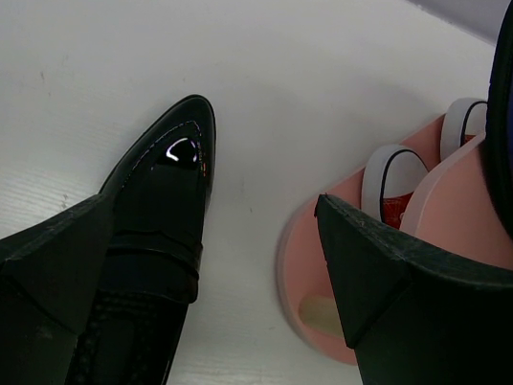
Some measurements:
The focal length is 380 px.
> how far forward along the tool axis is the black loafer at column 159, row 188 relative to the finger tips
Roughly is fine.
0.10 metres along the approach axis.
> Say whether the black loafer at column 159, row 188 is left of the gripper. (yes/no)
Yes.
